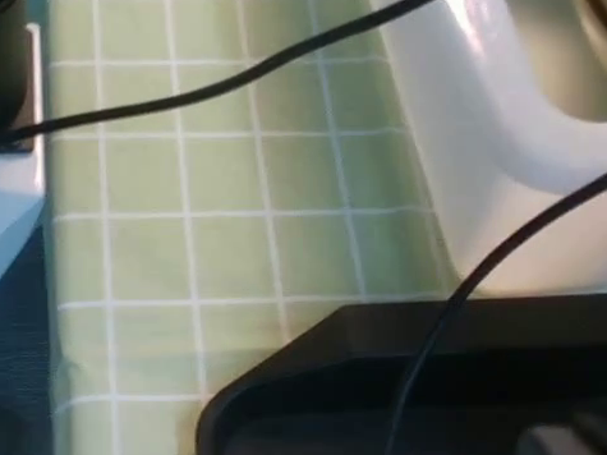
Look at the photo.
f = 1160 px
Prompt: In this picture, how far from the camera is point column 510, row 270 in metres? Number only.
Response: 0.533

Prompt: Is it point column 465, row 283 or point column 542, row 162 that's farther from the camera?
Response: point column 465, row 283

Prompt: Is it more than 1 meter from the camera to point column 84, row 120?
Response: no

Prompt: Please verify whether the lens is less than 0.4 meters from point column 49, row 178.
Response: no

